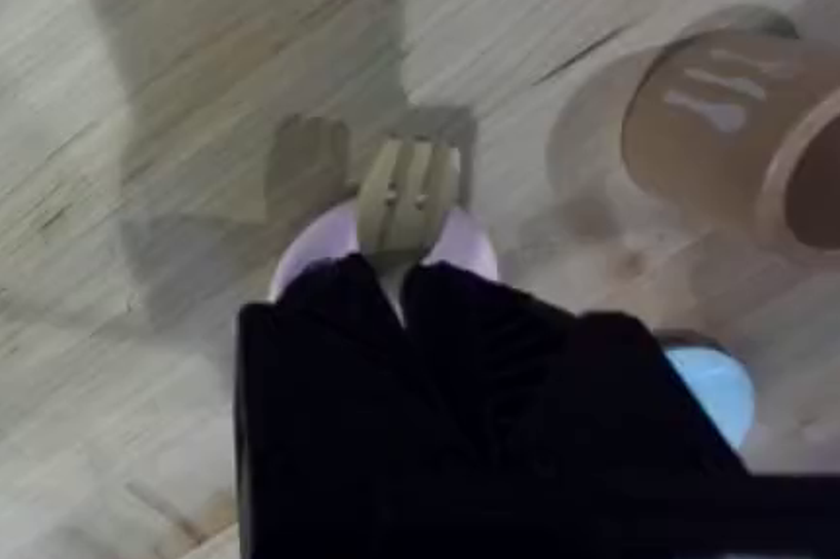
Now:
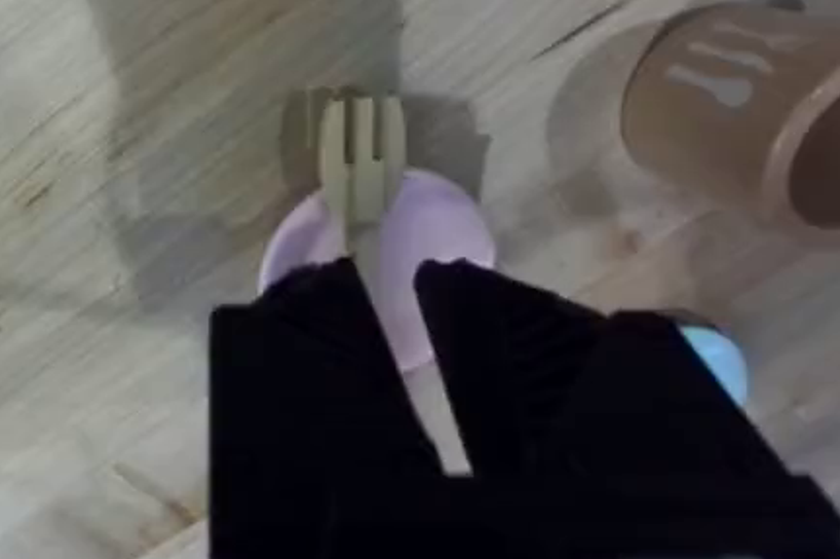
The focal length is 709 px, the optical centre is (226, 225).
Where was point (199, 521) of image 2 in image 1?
[216, 535]
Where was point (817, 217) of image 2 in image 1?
[814, 238]
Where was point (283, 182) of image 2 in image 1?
[289, 206]
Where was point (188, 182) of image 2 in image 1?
[198, 205]
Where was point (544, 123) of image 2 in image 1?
[546, 147]
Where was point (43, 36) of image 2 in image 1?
[61, 65]
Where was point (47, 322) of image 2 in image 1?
[62, 341]
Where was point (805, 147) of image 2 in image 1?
[803, 169]
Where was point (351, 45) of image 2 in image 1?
[357, 73]
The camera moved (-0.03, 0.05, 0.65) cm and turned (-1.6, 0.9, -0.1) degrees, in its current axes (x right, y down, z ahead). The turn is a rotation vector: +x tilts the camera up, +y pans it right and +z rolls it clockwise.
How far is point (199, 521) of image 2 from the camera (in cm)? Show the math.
In image 1: (216, 535)
Lens distortion: small
Corrected for the turn = (216, 535) rotated by (1.6, -0.9, 0.1) degrees = (205, 512)
Parallax in y = 512 - 521 = -9 px, too small to triangulate
Depth ~ 28.4 cm
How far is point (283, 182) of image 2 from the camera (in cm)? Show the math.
In image 1: (289, 206)
Lens distortion: small
Corrected for the turn = (289, 206) rotated by (1.6, -0.9, 0.1) degrees = (278, 186)
Parallax in x = 278 - 283 = -5 px, too small to triangulate
Depth ~ 22.5 cm
